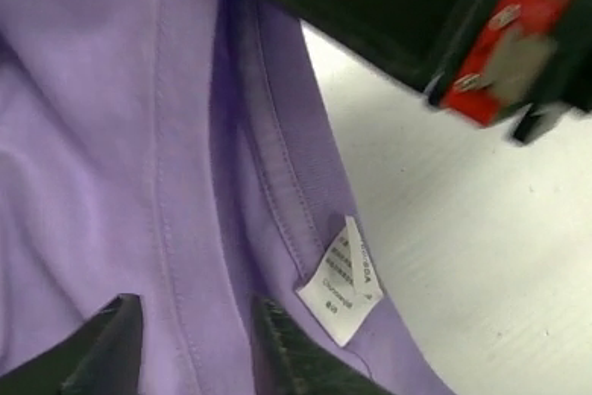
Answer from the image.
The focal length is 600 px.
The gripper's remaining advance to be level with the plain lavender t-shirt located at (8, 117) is 0.077 m.
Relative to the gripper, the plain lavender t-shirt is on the left.
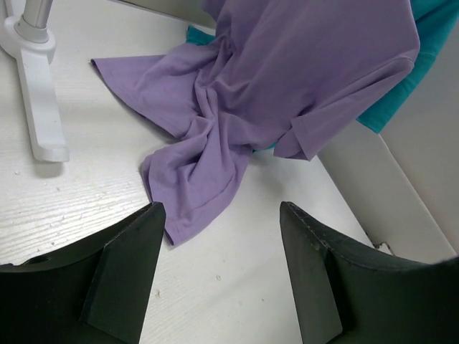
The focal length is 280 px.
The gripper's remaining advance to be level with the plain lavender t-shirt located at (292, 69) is 0.358 m.
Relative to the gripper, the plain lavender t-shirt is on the right.
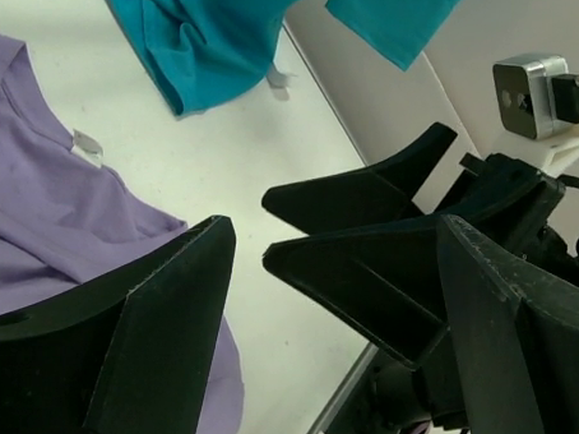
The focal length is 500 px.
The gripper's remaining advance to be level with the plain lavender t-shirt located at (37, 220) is 0.109 m.
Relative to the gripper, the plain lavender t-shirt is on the left.
